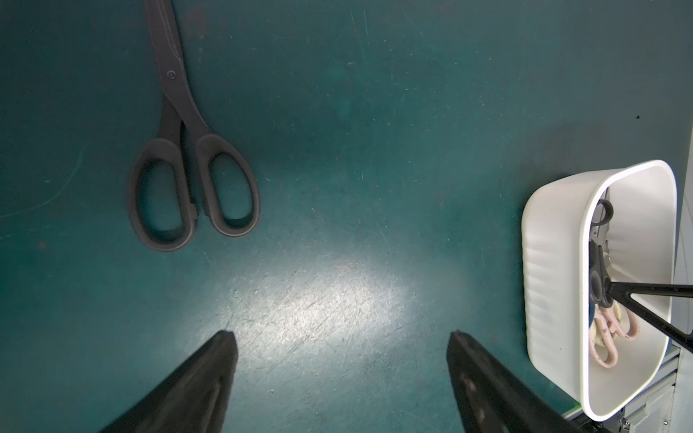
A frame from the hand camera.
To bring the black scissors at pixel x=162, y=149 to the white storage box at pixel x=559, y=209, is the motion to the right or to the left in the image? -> right
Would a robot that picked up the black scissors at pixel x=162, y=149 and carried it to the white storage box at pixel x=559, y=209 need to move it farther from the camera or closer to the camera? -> farther
